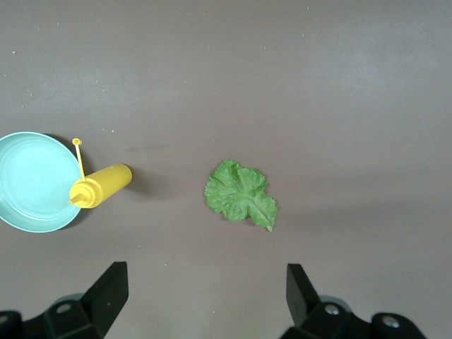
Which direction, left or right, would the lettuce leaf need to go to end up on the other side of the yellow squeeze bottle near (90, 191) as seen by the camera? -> left
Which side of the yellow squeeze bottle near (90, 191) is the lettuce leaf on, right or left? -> right
